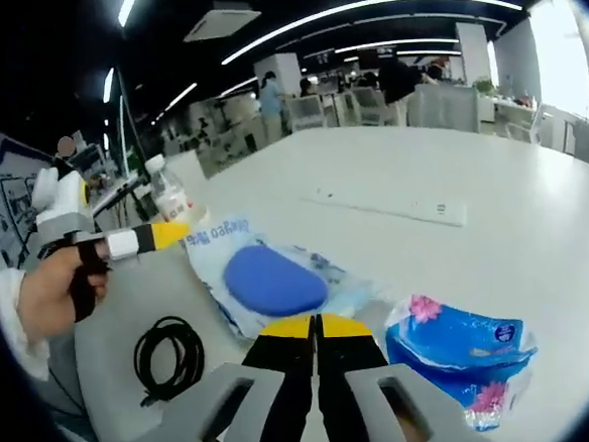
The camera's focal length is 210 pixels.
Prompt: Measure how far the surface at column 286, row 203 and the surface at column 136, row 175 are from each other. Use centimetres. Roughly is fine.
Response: ~47 cm

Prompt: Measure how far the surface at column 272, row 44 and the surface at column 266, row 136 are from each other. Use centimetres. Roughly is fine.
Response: ~287 cm

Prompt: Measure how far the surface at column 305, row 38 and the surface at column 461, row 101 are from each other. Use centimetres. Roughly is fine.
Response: ~513 cm

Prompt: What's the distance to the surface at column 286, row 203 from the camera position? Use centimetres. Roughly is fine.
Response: ~41 cm

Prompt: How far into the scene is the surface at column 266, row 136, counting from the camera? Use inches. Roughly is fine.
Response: ~148 in

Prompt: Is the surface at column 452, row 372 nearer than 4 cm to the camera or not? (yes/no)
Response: no

